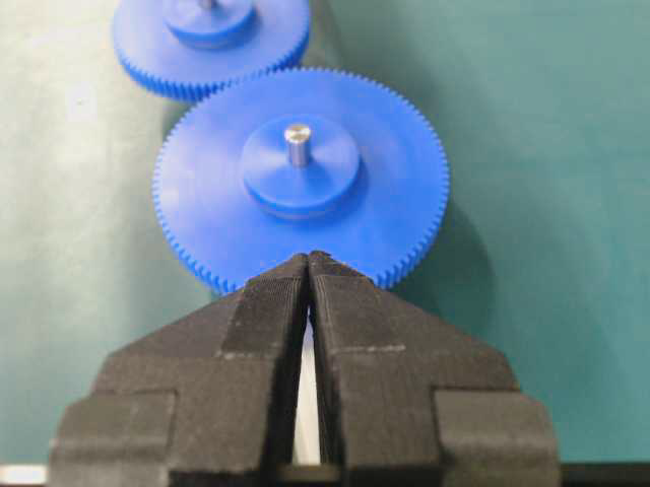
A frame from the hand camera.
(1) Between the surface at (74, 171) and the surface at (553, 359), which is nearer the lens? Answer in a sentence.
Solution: Between the surface at (553, 359) and the surface at (74, 171), the one closer to the camera is the surface at (553, 359).
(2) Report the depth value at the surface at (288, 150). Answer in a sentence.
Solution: The range from the camera to the surface at (288, 150) is 32.2 cm.
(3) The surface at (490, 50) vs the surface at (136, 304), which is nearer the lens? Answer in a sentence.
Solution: Measured from the camera, the closer of the surface at (490, 50) and the surface at (136, 304) is the surface at (136, 304).
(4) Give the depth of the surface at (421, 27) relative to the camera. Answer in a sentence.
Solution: The distance between the lens and the surface at (421, 27) is 46.4 cm.
